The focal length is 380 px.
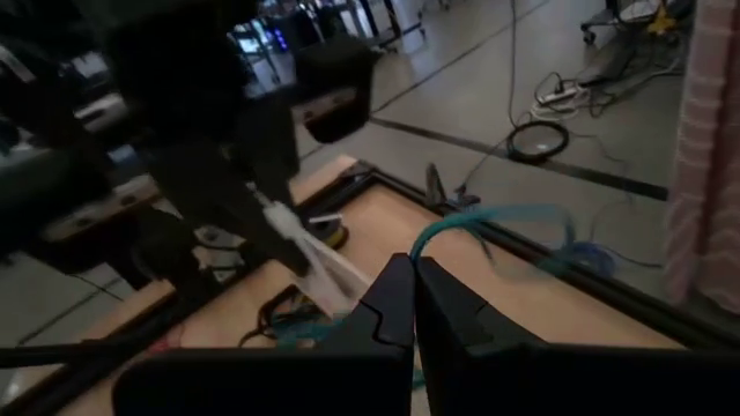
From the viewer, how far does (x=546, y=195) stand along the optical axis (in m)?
1.575

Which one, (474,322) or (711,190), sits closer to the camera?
(474,322)

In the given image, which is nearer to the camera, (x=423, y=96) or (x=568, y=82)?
(x=568, y=82)

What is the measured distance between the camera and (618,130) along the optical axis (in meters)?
1.729

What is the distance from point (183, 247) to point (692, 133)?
988 mm

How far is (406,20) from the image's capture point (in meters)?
4.359

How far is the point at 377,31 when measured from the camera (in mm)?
4361

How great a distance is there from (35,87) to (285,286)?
1.275 ft

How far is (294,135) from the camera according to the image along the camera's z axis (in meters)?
0.195

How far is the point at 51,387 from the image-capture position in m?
0.577

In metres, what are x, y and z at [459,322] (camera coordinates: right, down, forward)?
(0.015, 0.020, 0.066)

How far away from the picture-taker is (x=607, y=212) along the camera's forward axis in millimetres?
1387

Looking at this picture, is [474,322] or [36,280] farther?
[36,280]

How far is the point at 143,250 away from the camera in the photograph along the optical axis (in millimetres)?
532

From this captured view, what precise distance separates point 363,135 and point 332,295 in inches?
105.60

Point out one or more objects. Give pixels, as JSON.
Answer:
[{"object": "teal-blue band", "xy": [497, 217]}]

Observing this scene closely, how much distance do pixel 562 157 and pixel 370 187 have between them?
1355mm

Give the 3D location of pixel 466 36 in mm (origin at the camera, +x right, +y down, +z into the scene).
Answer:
(918, -1704, 3661)
